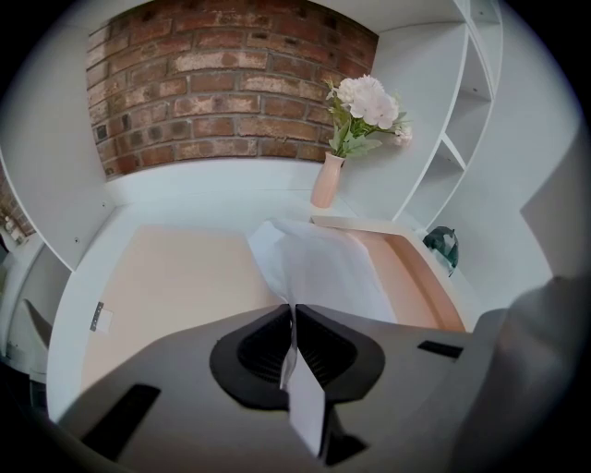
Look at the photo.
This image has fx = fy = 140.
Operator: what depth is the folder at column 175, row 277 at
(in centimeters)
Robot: around 15.7 cm
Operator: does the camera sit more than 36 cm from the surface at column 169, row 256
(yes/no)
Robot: no
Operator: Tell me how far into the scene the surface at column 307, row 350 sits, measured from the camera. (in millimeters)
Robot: around 87 mm
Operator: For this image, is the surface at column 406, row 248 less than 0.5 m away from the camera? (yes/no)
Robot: yes
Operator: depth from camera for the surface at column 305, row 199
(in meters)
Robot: around 0.371 m
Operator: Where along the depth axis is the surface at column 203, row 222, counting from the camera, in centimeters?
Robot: around 24.5 cm
